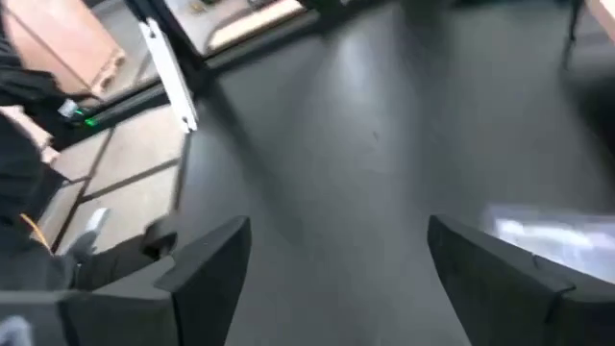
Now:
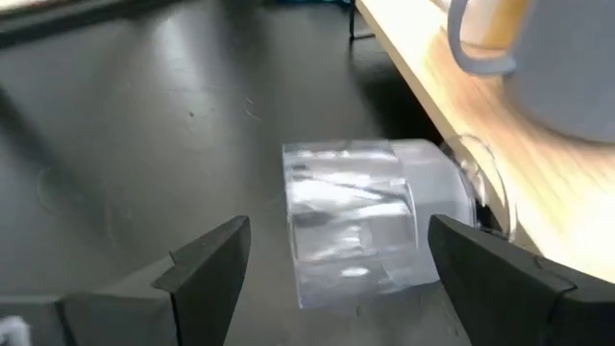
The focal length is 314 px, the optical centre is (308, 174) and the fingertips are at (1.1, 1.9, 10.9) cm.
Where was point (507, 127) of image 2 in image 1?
out of view
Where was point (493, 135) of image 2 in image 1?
out of view
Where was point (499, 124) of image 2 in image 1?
out of view
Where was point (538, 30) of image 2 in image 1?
out of view
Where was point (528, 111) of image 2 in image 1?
out of view
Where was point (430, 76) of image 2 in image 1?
out of view
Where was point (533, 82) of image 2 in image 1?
out of view
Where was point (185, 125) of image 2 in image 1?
[362, 147]
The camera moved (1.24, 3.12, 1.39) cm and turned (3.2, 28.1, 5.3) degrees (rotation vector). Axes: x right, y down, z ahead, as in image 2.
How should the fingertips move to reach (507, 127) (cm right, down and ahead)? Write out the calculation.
Same point in image 1: out of view, so can't triangulate
Estimated depth: about 16.7 cm
Right of the camera = (x - centre x) * depth / focal length = (507 - 308) * 16.7 / 314 = 10.6 cm
Down from the camera = (y - centre y) * depth / focal length = (127 - 174) * 16.7 / 314 = -2.5 cm
Offset = (right, down, depth) - fingertips = (10.6, -2.5, 16.7) - (1.1, 1.9, 10.9) = (9.5, -4.4, 5.8) cm
Would the fingertips close on that exact spot? no
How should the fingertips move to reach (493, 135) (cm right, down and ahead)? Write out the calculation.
Same point in image 1: out of view, so can't triangulate
Estimated depth: about 16.4 cm
Right of the camera = (x - centre x) * depth / focal length = (493 - 308) * 16.4 / 314 = 9.7 cm
Down from the camera = (y - centre y) * depth / focal length = (135 - 174) * 16.4 / 314 = -2.0 cm
Offset = (right, down, depth) - fingertips = (9.7, -2.0, 16.4) - (1.1, 1.9, 10.9) = (8.6, -3.9, 5.5) cm
Would the fingertips close on that exact spot? no
